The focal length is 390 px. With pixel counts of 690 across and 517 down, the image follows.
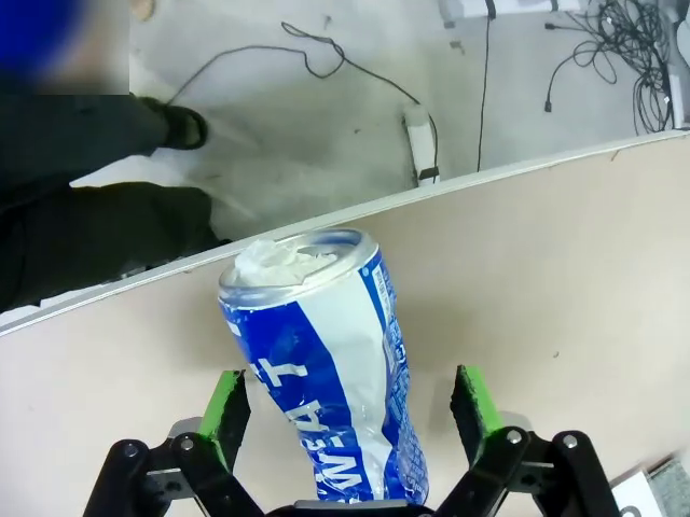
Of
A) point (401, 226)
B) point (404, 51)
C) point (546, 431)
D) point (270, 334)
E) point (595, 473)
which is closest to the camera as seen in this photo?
point (595, 473)

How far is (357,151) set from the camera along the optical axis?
0.98 m

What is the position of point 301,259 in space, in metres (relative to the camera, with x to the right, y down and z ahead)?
(-0.013, -0.002, 0.113)

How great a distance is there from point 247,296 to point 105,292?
0.306ft

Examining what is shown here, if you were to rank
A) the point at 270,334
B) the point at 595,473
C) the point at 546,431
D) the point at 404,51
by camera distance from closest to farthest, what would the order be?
1. the point at 595,473
2. the point at 270,334
3. the point at 546,431
4. the point at 404,51

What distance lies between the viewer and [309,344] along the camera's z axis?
10.5 cm

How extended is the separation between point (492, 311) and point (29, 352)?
23.0cm

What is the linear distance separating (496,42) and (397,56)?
289 mm

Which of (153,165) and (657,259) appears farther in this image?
(153,165)

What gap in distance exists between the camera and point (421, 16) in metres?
0.85

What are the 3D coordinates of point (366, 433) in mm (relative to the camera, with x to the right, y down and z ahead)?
(7, 55, 120)

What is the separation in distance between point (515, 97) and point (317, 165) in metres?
0.59

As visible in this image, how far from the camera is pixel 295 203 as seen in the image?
3.319 feet

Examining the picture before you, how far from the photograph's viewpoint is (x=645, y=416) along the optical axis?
210 mm

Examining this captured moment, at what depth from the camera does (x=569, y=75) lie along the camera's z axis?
922 mm

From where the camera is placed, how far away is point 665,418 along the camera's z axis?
219mm

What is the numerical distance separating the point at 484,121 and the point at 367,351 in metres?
1.02

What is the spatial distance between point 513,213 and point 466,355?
6.7 cm

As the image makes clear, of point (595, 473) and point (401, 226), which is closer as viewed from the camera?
point (595, 473)

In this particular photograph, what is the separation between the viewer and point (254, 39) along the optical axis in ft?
2.80

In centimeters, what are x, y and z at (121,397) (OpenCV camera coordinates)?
(-11.1, 6.5, 16.2)

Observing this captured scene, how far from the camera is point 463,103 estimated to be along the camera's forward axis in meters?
0.94

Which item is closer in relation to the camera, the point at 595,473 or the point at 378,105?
the point at 595,473
